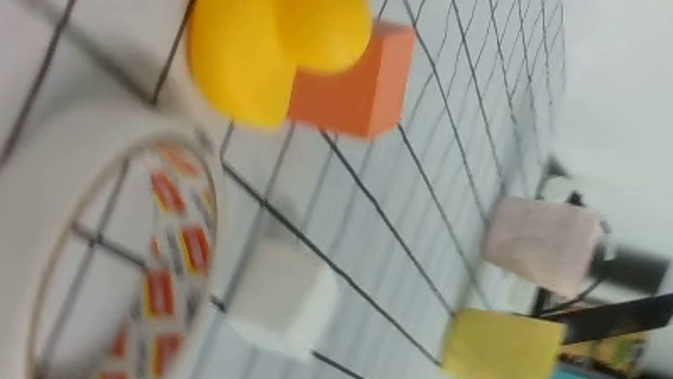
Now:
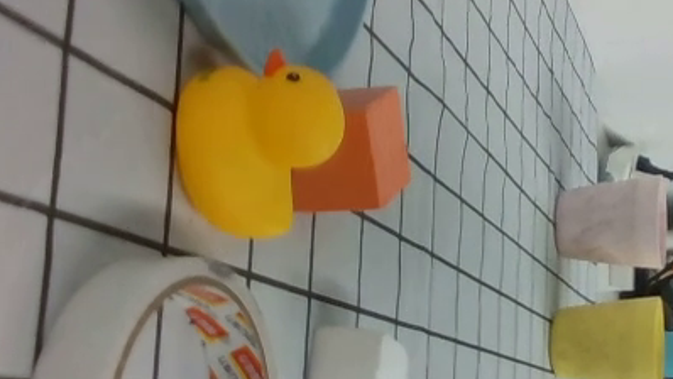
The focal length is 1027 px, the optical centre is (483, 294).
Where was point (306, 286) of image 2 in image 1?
[263, 193]
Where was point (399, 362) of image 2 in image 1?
[329, 297]
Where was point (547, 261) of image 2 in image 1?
[468, 257]
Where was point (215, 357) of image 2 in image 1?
[164, 228]
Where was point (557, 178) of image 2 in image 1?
[502, 182]
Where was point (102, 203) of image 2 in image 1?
[112, 32]
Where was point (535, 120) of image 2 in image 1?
[502, 120]
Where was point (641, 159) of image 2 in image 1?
[575, 195]
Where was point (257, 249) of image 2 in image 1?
[234, 138]
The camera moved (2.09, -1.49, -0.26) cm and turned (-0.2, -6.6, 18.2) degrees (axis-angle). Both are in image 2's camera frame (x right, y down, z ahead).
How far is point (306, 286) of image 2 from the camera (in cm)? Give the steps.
In image 1: (263, 193)
Lens distortion: small
Corrected for the turn = (263, 193) rotated by (0.2, 6.6, -18.2) degrees = (362, 245)
Disparity in x = 362 - 306 = 56 px
Pixels from centre = 362 - 483 = -121 px
Depth = (focal length * move right - pixels from centre * move ahead) / disparity = (1027 * 2.09 - (-121) * (-0.26)) / 56 = (2146.43 - 31.46) / 56 = 2114.97 / 56 = 37.8 cm
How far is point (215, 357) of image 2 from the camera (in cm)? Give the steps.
In image 1: (164, 228)
Lens distortion: small
Corrected for the turn = (164, 228) rotated by (0.2, 6.6, -18.2) degrees = (283, 308)
Disparity in x = 283 - 215 = 68 px
Pixels from centre = 283 - 483 = -200 px
Depth = (focal length * move right - pixels from centre * move ahead) / disparity = (1027 * 2.09 - (-200) * (-0.26)) / 68 = (2146.43 - 52) / 68 = 2094.43 / 68 = 30.8 cm
